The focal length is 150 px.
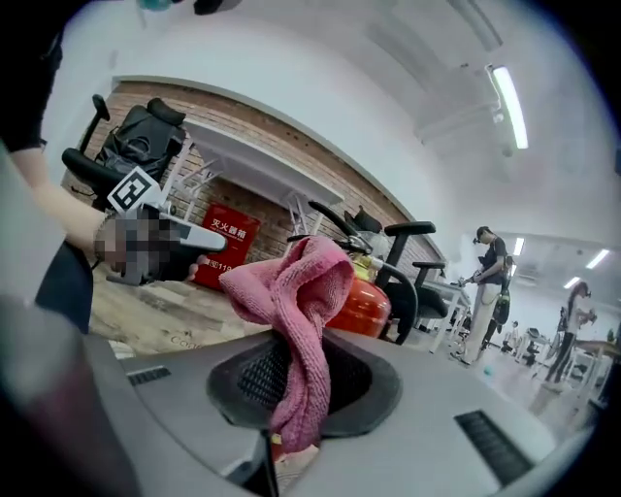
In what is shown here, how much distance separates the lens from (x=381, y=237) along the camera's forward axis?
2.996 ft

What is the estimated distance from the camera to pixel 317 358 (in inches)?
3.01

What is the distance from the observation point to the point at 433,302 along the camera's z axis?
45.9 centimetres

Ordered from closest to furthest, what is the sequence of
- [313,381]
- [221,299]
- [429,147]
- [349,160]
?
1. [313,381]
2. [221,299]
3. [349,160]
4. [429,147]

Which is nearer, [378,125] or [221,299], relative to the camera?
[221,299]

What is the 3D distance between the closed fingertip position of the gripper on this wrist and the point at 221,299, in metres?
0.872

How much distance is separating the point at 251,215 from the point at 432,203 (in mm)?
2510

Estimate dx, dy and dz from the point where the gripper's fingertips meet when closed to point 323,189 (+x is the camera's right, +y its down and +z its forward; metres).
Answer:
(0.080, -0.341, 0.526)

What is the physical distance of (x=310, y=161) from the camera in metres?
1.183

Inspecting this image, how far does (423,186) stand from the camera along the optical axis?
1.690 meters

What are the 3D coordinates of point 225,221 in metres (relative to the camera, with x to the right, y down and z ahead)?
(-0.508, -0.196, 0.833)

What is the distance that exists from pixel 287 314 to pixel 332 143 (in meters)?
1.480

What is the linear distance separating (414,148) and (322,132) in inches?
62.45

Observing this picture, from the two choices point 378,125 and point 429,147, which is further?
point 429,147

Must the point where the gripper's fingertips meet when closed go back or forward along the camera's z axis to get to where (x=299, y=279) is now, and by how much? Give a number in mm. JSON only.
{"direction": "back", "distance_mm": 19}

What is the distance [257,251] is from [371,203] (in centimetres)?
125.8

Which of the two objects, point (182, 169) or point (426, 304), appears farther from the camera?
point (182, 169)

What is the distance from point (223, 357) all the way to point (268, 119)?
1570 millimetres

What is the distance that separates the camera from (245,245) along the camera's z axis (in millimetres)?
889

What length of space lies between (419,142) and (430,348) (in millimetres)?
2871

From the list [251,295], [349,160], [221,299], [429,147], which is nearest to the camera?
[251,295]

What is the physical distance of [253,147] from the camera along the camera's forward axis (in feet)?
1.595

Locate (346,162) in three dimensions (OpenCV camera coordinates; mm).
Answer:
(387, -891, 1282)

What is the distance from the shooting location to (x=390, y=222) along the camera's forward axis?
63.52 inches

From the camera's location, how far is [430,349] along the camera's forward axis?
1.153 m

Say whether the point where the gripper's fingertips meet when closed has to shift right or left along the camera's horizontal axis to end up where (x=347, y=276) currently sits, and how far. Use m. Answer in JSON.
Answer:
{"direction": "right", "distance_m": 0.035}

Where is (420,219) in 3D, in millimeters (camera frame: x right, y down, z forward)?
(1539, -455, 1686)
